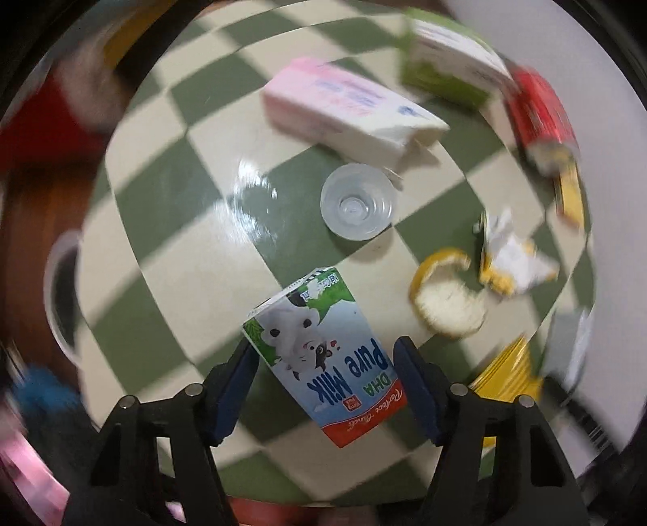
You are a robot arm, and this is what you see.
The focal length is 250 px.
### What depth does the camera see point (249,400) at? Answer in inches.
6 inches

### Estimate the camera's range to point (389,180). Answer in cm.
14 centimetres

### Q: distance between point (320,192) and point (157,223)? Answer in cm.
12 centimetres

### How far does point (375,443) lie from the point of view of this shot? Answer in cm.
15 centimetres

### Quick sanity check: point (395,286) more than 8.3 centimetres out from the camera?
Yep

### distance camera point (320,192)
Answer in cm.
15 centimetres

